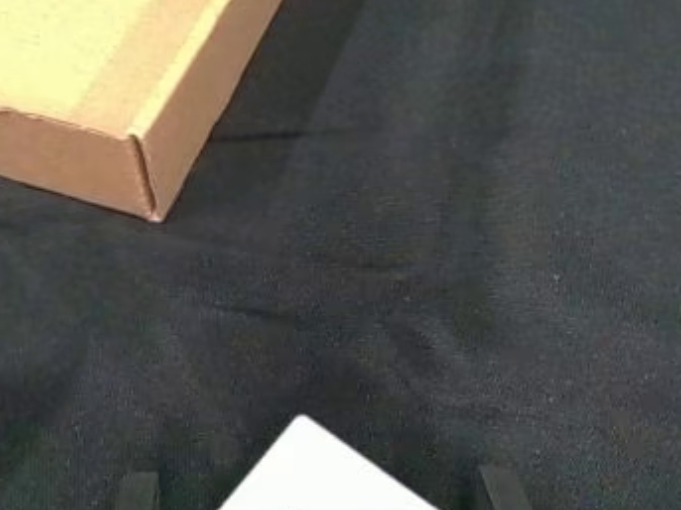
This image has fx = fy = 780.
Of the two, the point at (122, 38) and the point at (165, 481), which is closest to the camera? the point at (165, 481)
Which one is closer up, the point at (157, 370) or the point at (596, 219)? the point at (157, 370)
I need to know which is nearer the camera, the point at (566, 133) or the point at (453, 344). the point at (453, 344)
depth of the point at (417, 491)
Measure in mm. Roughly is fine. 207 mm
